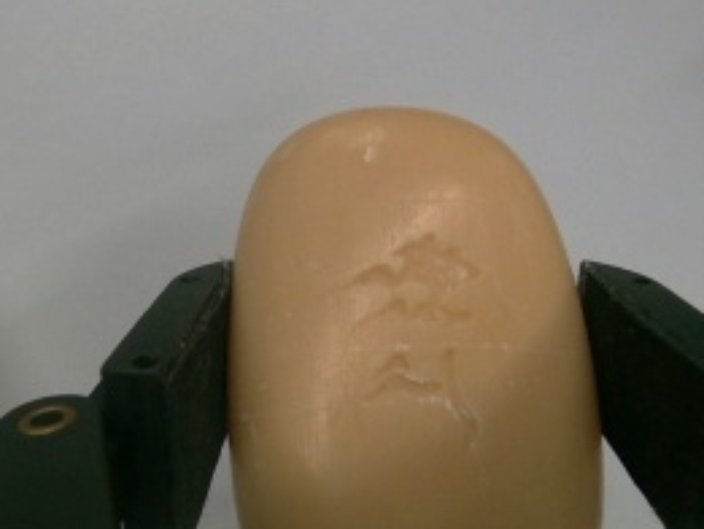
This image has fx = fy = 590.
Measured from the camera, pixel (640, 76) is 10.7 inches away.
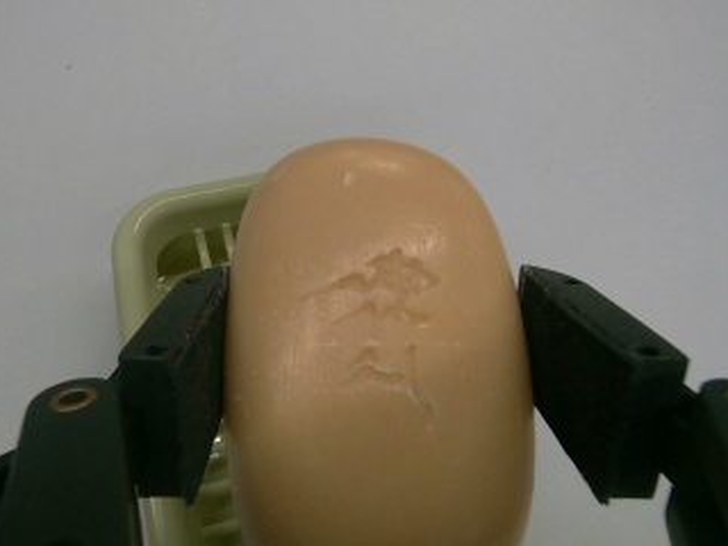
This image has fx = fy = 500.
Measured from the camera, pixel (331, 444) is 2.9 inches away.
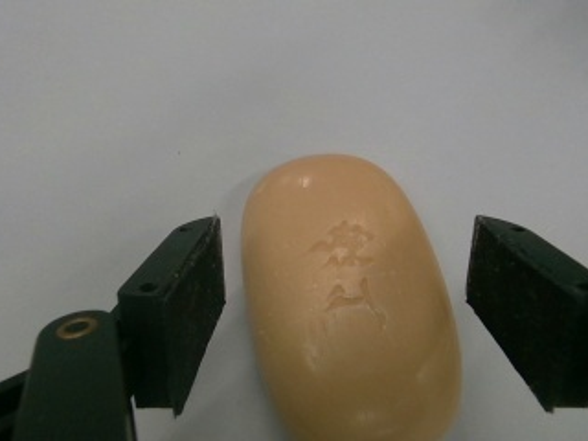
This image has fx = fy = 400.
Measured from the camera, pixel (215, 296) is 3.6 inches away.
